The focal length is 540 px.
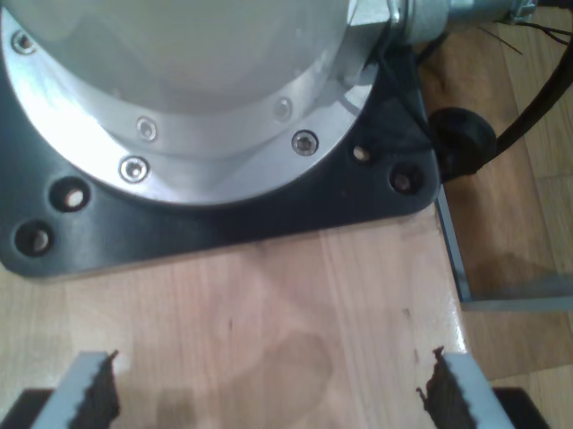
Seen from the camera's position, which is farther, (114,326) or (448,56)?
(448,56)

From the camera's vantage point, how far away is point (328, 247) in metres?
0.186

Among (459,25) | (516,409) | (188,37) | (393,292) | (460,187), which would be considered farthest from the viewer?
(460,187)

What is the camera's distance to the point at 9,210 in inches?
6.84

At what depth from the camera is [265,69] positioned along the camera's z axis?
9.7cm

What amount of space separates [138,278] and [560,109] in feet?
3.487

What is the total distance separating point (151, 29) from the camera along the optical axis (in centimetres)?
7.8

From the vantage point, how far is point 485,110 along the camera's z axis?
1.030 metres

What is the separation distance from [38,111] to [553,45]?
1115 millimetres

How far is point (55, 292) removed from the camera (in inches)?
6.94

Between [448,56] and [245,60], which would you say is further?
[448,56]

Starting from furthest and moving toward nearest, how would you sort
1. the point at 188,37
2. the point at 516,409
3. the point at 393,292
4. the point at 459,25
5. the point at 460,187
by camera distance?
the point at 460,187
the point at 393,292
the point at 459,25
the point at 516,409
the point at 188,37

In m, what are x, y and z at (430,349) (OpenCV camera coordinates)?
(0.048, 0.044, 0.184)

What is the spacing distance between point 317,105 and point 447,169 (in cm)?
8.0

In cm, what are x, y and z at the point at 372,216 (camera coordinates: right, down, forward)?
(2.9, -0.1, 18.5)

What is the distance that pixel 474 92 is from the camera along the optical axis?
1.033 m

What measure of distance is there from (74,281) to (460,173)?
0.140 m

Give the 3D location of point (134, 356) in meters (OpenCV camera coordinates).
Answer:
(-0.049, 0.044, 0.176)

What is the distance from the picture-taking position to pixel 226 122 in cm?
11.5

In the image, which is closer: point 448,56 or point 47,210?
point 47,210

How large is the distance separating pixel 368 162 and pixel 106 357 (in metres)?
0.097

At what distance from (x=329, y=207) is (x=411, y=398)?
0.068 metres

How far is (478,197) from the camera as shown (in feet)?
3.309
